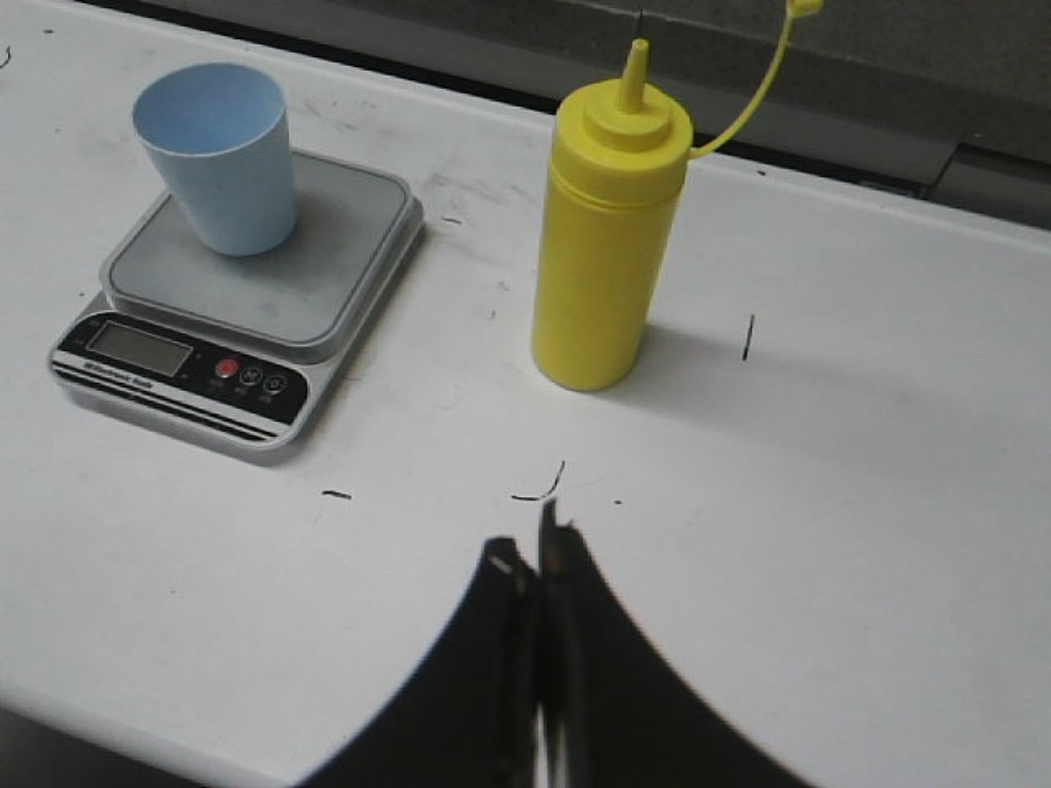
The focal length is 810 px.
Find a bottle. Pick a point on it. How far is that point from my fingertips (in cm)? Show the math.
Where the fingertips would meet: pixel (541, 597), depth ≈ 11.7 cm
Bottle: pixel (621, 143), depth ≈ 33.4 cm
Forward = object depth - fingertip depth = 33.4 - 11.7 = 21.7 cm
Right of the fingertips ≈ 3.9 cm
Down from the fingertips ≈ -12.7 cm
Total distance = √(forward² + right² + down²) = √(21.7² + 3.9² + (-12.7)²) = 25.4 cm
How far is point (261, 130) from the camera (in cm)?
44.2
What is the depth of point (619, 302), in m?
0.399
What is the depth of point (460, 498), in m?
0.424
